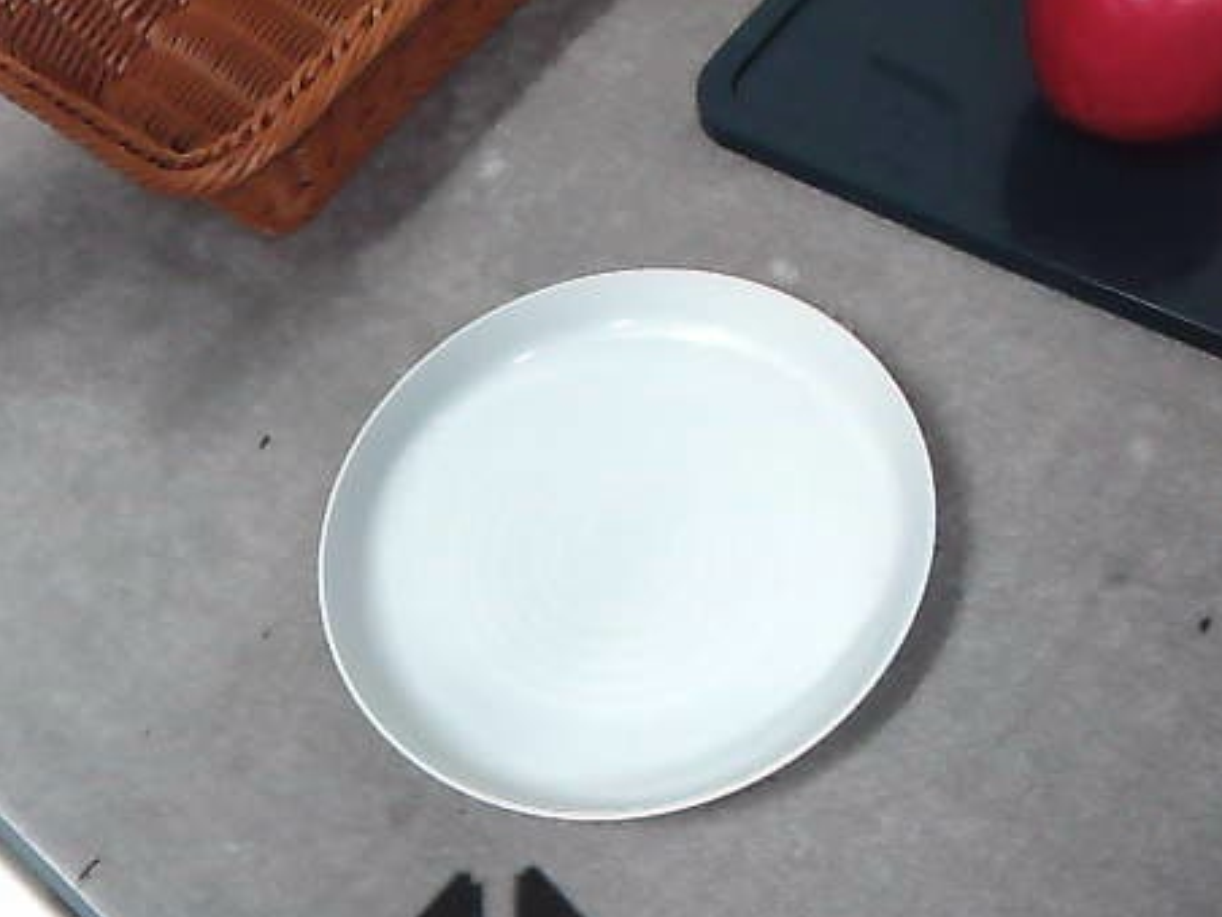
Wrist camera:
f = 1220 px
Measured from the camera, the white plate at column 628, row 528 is 15.0 in away.
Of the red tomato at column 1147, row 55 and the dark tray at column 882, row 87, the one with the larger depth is the dark tray.
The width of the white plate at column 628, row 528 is 7.3 in.
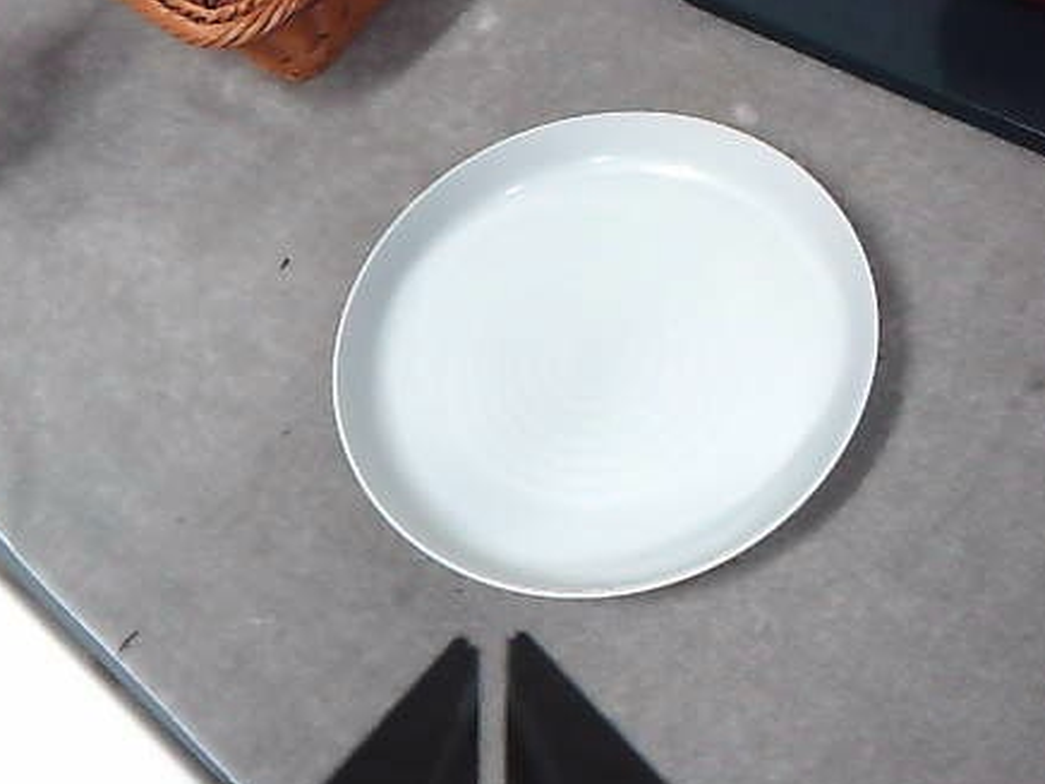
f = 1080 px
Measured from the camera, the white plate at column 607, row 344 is 15.0 in away.
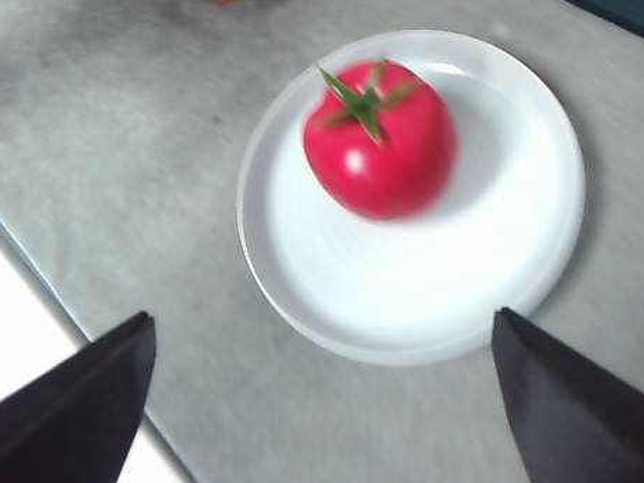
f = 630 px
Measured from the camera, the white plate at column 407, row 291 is 13.1 in away.
